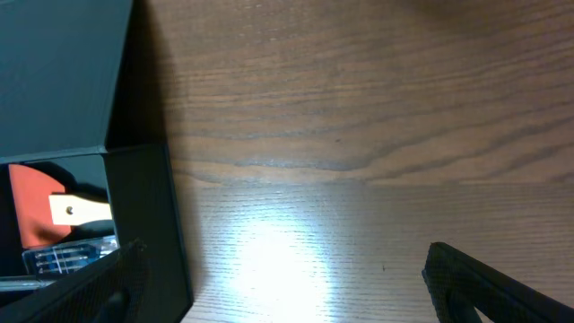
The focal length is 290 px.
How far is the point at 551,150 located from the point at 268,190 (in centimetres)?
23.7

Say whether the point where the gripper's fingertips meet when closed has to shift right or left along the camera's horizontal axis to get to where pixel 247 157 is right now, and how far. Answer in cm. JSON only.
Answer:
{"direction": "left", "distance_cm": 3.5}

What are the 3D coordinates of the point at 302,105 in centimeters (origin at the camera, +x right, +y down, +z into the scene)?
(1.7, -5.0, 26.3)

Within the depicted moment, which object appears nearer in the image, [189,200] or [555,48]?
[555,48]

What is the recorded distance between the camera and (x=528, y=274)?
247mm

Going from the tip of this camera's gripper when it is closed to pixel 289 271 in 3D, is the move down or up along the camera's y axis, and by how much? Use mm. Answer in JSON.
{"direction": "down", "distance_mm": 76}

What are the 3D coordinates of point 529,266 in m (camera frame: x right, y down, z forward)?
(0.209, 0.091, 0.246)

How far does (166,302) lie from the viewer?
0.893 ft

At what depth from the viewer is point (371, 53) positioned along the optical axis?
0.25 meters

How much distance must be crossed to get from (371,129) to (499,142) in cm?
10.2

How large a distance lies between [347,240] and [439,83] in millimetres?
159

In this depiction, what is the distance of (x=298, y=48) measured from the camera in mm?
257

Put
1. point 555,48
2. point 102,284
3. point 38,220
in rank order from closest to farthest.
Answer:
point 102,284, point 555,48, point 38,220

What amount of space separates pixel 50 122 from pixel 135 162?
0.237 ft

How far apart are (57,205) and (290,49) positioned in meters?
0.29

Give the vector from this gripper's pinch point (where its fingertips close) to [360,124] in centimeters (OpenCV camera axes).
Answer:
(6.8, -6.7, 16.1)

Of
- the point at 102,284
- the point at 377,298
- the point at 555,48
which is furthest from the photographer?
the point at 377,298

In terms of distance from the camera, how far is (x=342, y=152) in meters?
0.26

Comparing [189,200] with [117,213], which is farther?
[189,200]

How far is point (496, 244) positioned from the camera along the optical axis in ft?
0.81

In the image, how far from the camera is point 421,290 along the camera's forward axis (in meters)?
0.27

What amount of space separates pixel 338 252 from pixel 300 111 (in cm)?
13.8

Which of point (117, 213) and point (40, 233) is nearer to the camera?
point (117, 213)

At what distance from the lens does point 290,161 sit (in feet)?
0.90

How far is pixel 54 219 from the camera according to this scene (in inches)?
12.46

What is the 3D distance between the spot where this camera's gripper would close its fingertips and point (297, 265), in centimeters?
20.5

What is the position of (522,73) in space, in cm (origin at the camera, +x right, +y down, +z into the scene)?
(18.7, -6.9, 22.6)
